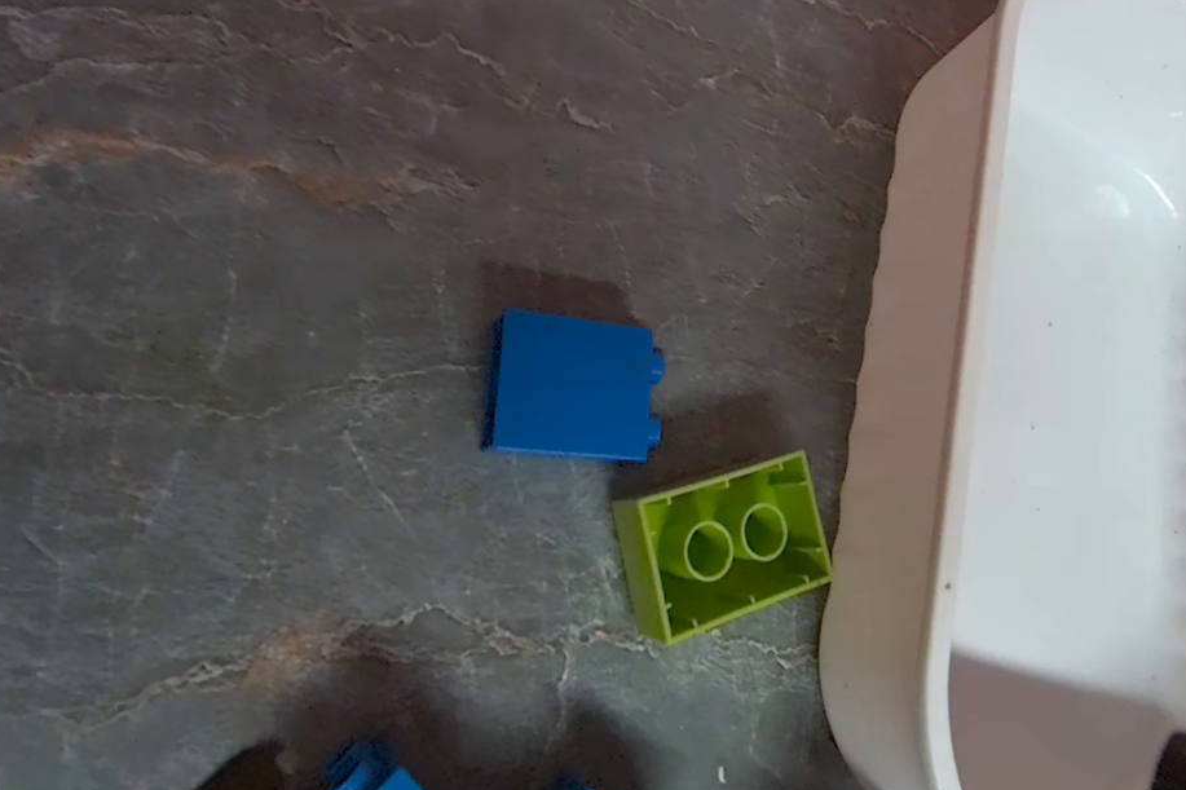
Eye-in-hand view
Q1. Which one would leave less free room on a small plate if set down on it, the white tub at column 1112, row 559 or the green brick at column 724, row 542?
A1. the white tub

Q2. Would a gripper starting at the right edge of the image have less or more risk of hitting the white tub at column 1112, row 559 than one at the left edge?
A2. more

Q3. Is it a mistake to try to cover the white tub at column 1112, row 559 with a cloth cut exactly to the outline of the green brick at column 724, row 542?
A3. yes

